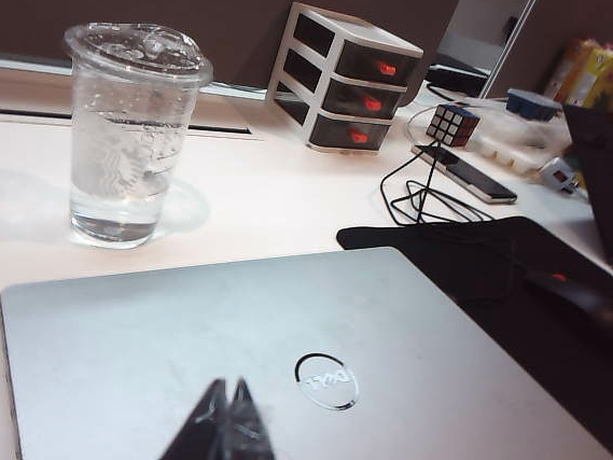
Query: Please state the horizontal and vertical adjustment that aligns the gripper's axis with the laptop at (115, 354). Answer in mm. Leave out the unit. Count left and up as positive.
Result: 78, -118
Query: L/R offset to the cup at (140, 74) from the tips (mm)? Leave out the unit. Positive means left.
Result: 75
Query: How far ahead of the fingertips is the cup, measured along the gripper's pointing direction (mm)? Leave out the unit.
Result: 230
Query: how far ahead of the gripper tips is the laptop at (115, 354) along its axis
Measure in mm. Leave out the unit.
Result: 124
